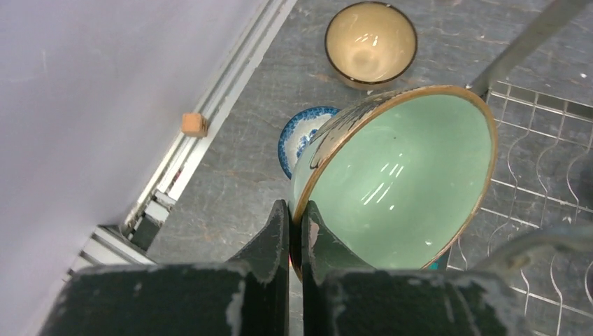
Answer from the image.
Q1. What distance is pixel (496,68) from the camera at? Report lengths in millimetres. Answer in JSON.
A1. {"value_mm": 342}

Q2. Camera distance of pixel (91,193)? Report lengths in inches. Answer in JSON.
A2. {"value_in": 15.8}

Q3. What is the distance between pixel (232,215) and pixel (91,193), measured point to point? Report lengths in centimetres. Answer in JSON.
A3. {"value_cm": 18.9}

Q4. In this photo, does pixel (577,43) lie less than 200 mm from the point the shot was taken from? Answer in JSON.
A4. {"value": false}

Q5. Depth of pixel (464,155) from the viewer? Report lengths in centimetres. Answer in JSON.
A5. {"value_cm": 16.6}

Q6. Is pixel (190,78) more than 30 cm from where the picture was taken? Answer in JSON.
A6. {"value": true}

